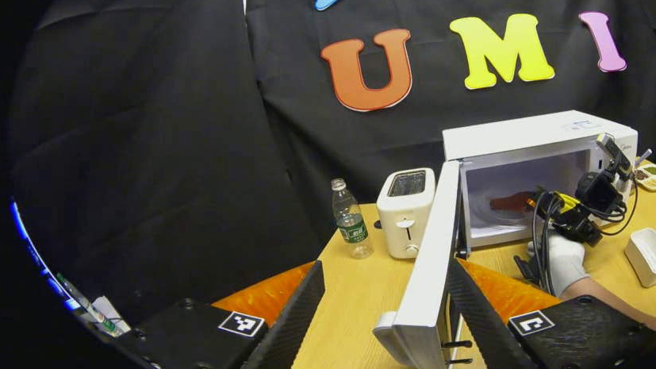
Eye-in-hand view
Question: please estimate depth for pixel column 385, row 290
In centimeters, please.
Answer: 45.0 cm.

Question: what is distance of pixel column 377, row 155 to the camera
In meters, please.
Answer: The depth is 0.837 m.

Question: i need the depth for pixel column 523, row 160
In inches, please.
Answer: 13.0 in from the camera.

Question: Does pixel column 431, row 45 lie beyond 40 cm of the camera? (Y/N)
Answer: Y

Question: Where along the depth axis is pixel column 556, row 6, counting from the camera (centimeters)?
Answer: Pixel column 556, row 6 sits about 39.0 cm away.

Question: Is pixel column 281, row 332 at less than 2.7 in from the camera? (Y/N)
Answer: N

